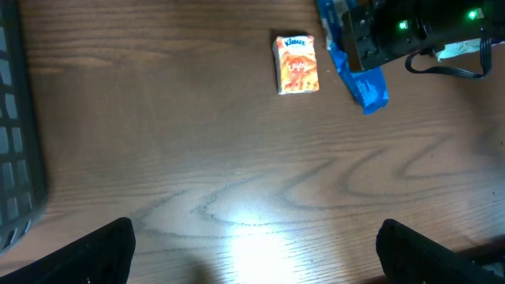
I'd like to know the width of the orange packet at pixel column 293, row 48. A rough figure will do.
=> Approx. 5 cm
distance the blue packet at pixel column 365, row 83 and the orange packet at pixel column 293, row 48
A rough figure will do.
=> Approx. 11 cm
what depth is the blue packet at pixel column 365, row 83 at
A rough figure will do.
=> Approx. 36 cm
